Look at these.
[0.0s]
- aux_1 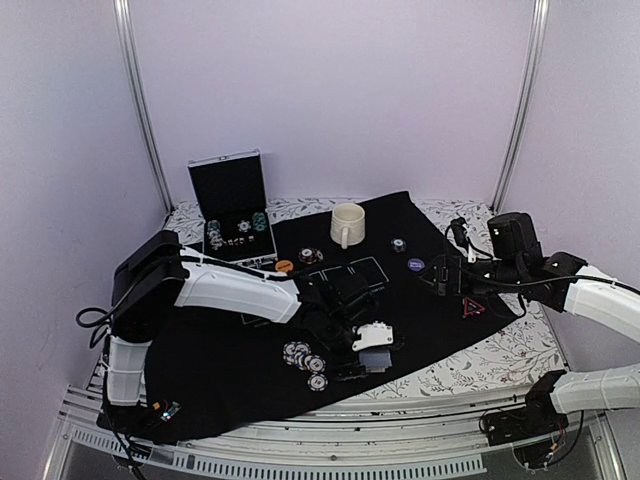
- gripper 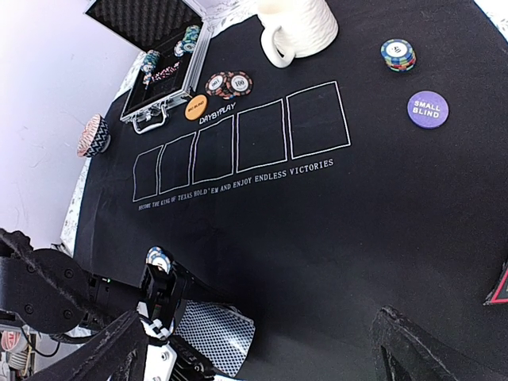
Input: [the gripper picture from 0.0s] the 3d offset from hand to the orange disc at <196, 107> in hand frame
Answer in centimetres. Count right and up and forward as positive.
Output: -10.0, 2.6, 39.5
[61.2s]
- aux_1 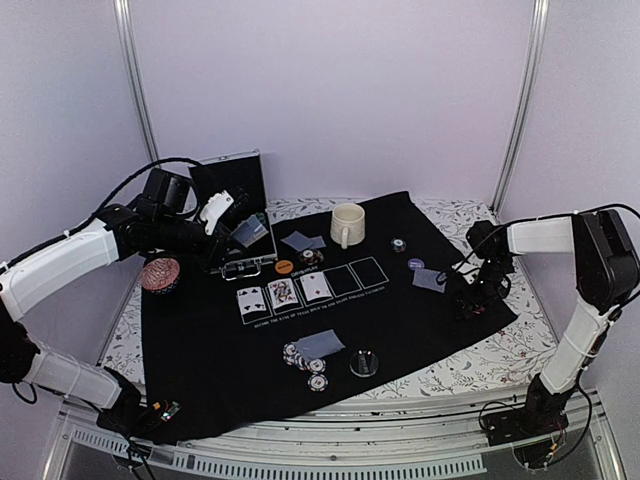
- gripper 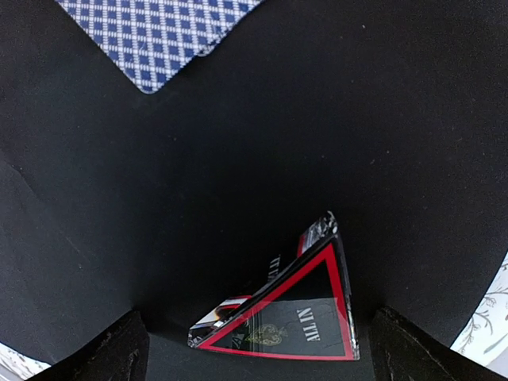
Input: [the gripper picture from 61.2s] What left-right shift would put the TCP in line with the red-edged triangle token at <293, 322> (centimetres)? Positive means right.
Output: 1.1
